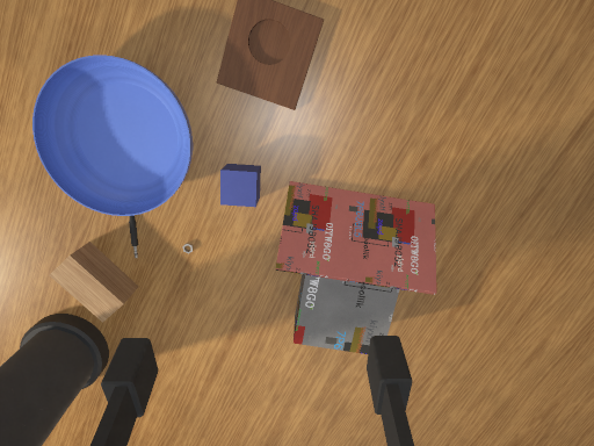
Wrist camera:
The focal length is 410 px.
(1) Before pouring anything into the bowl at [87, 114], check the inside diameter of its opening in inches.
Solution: 5.2
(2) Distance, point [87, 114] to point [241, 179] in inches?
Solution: 6.1
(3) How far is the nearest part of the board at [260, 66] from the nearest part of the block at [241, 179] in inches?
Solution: 2.3
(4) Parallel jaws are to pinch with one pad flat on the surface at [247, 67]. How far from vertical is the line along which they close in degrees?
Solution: 0
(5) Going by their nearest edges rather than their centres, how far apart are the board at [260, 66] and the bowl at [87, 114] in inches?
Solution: 1.4
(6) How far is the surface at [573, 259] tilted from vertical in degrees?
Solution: 90
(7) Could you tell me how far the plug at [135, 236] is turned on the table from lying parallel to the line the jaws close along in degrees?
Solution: 89
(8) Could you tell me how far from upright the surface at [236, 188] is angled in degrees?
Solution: 90
